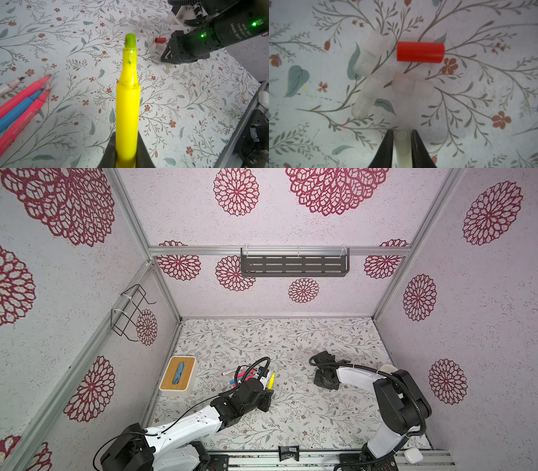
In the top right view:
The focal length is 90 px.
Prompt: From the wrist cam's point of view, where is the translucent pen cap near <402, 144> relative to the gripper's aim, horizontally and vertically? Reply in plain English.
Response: It needs 0.1 centimetres right and 0.8 centimetres down.

